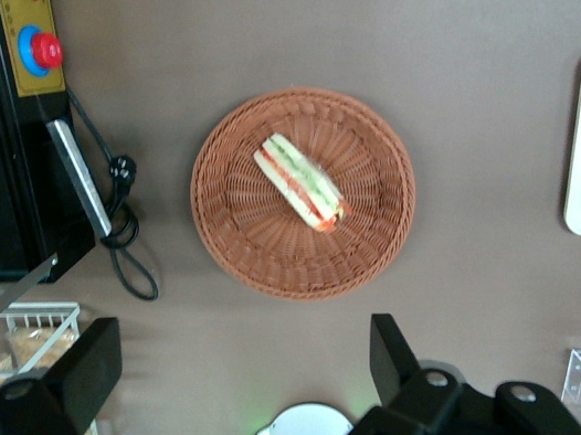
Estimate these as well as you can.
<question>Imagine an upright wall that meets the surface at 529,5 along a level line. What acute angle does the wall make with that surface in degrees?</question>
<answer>90 deg.</answer>
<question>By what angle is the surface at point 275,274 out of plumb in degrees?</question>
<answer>37 deg.</answer>
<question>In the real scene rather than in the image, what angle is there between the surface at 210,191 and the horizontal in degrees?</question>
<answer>58 deg.</answer>
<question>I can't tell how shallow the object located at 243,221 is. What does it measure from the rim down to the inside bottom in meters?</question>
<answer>0.04 m.</answer>
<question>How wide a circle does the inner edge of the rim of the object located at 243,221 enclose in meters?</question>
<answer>0.27 m.</answer>
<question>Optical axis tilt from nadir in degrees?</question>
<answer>22 deg.</answer>
